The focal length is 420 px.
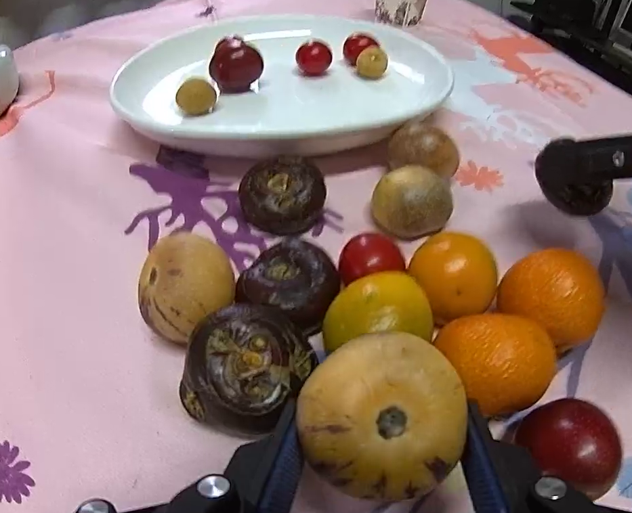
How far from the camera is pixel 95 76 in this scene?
0.340 m

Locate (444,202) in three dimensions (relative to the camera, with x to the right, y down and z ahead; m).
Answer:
(0.062, -0.028, 0.197)

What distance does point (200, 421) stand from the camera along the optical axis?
0.455 ft

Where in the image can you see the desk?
(7, 347)

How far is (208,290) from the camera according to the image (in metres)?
0.145

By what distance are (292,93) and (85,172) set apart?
15.9 cm

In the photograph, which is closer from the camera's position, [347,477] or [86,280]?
[347,477]

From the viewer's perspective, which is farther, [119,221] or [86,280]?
[119,221]

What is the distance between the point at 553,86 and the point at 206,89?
1.079ft

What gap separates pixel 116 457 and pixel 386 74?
1.081ft

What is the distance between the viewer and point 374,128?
0.214 meters

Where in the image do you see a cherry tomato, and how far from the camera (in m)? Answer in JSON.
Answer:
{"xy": [371, 257], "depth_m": 0.166}

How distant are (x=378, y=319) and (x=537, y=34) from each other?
1.411m

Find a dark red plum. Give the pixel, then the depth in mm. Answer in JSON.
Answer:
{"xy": [570, 447], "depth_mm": 99}

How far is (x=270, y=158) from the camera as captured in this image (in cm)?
20.8

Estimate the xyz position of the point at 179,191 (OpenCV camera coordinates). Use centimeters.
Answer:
(-7.4, -3.6, 21.5)

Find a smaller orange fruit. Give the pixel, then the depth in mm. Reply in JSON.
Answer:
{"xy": [452, 275], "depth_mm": 152}

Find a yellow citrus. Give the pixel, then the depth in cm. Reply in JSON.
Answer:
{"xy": [377, 310], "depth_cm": 13.4}

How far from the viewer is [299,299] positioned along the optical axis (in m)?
0.155

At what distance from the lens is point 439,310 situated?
0.154m

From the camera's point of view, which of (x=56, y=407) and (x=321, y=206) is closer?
(x=56, y=407)

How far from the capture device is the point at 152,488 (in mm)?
120
